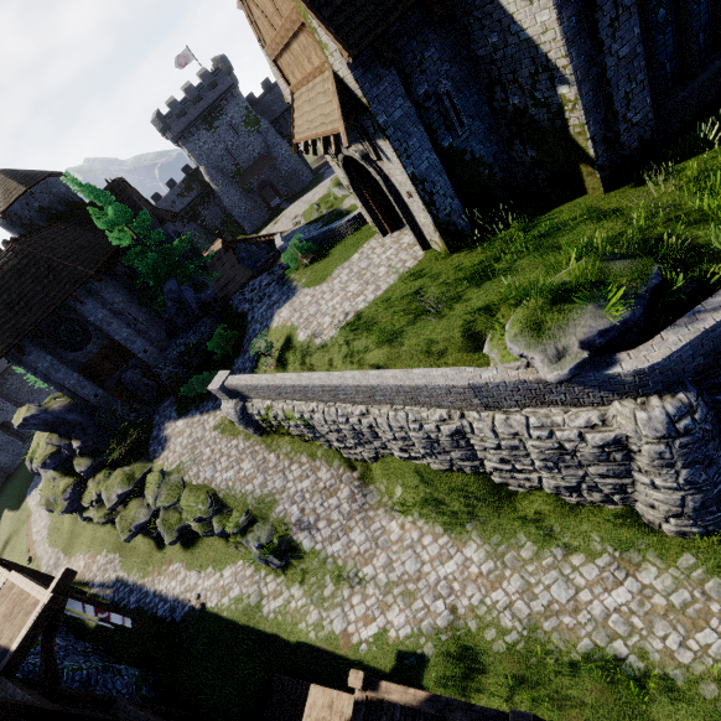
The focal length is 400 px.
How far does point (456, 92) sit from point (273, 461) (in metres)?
14.2

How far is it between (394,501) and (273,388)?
228 inches

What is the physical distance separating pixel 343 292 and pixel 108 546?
1916 cm

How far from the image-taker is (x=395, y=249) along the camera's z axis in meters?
15.4

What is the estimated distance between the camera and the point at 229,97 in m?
49.5

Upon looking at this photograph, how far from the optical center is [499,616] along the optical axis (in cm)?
965

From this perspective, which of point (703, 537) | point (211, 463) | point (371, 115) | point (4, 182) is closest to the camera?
point (703, 537)

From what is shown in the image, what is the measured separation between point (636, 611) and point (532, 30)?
1258 cm

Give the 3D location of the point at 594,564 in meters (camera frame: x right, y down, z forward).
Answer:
(5.39, 4.73, 9.32)

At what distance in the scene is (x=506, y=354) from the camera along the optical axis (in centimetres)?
864

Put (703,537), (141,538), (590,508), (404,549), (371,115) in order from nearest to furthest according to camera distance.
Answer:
(703,537) → (590,508) → (371,115) → (404,549) → (141,538)

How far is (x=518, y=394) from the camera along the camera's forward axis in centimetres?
862

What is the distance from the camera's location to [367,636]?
10820mm

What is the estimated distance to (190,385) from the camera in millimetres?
20821

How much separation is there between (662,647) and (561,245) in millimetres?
8842

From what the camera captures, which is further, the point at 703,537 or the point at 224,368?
the point at 224,368

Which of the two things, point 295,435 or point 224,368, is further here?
point 224,368

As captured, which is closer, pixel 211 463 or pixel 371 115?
pixel 371 115

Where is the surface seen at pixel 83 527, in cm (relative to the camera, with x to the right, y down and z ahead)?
(-1714, 1031, 2365)

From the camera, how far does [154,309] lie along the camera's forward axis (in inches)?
951

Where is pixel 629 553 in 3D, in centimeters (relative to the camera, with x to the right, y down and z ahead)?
(603, 433, 906)

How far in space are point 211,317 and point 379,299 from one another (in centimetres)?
1303

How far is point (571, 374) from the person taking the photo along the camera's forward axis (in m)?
7.35
